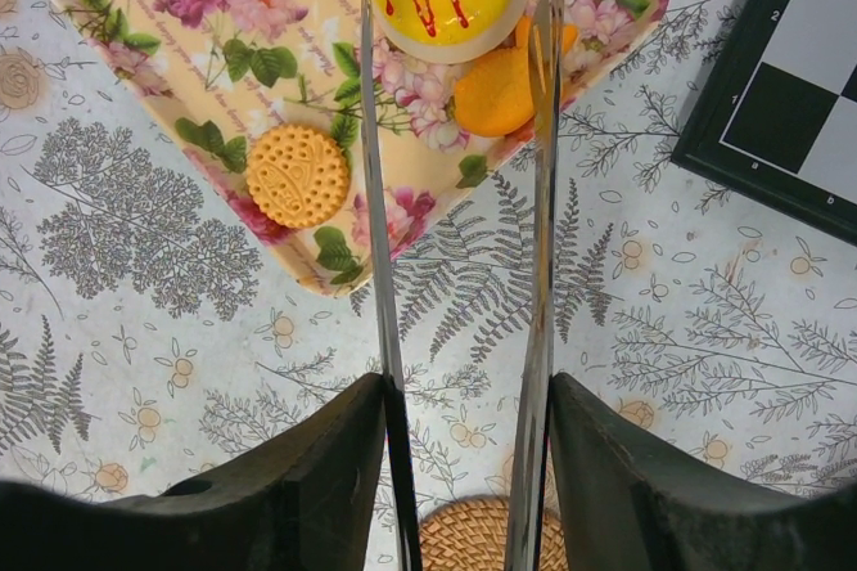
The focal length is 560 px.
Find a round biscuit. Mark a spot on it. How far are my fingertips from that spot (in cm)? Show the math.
Where the fingertips would meet: pixel (466, 383), depth ≈ 14.9 cm
Round biscuit: pixel (296, 174), depth ≈ 25.7 cm
Forward = object depth − fingertip depth = 25.7 − 14.9 = 10.8 cm
Right of the fingertips ≈ -7.9 cm
Down from the fingertips ≈ -8.3 cm
Total distance = √(forward² + right² + down²) = √(10.8² + (-7.9)² + (-8.3)²) = 15.7 cm
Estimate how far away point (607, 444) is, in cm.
9.2
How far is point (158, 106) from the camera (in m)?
0.258
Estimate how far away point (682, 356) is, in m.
0.271
